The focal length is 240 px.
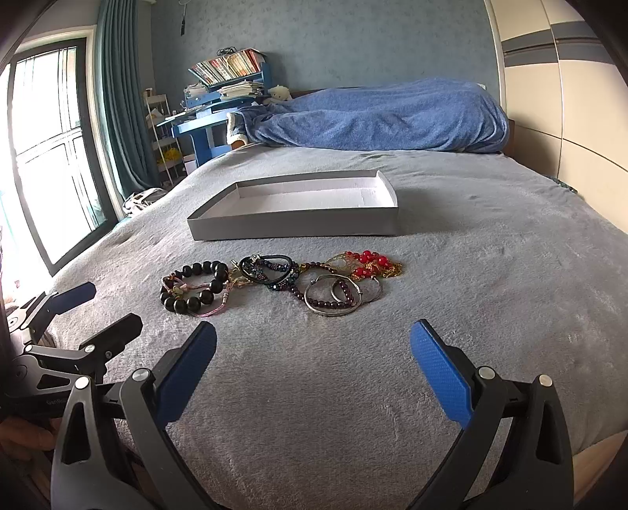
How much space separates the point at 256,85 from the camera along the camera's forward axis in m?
1.252

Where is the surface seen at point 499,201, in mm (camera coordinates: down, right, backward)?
(-112, 376, -362)

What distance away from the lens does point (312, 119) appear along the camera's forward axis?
1.048 metres

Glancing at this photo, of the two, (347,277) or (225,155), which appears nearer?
(347,277)

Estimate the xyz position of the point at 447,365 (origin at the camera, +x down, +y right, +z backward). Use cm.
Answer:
(3.9, 5.0, -7.1)

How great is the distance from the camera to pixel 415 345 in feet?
0.338

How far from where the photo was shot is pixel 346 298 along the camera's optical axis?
0.683 ft

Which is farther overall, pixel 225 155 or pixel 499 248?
pixel 225 155

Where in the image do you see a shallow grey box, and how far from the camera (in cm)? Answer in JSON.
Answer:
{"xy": [294, 227], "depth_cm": 30.1}

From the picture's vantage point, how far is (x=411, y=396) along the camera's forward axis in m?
0.122

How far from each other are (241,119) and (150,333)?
1187 millimetres

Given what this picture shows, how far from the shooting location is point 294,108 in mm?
1244

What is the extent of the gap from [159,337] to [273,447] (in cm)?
14.0

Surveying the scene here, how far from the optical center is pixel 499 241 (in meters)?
0.249

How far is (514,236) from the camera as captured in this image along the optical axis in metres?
0.254

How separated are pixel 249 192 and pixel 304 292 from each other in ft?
1.101

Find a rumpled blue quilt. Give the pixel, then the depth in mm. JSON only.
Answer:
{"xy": [385, 117], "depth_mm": 933}

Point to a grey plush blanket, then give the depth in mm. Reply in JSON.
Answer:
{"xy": [451, 243], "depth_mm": 261}

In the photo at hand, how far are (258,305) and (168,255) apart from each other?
0.662ft

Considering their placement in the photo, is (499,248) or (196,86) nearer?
(499,248)
